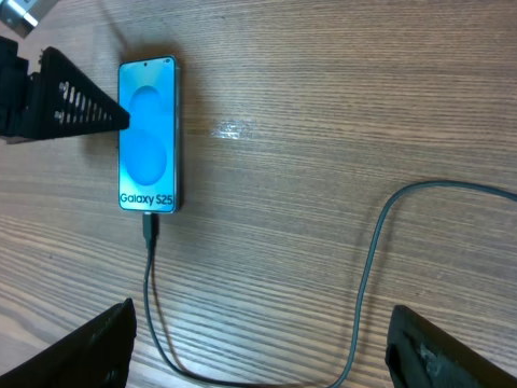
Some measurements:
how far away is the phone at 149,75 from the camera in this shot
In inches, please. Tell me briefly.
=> From the viewpoint of this photo, the phone at 149,75 is 12.9in away.
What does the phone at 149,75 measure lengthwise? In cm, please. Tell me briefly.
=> The length of the phone at 149,75 is about 14.2cm.
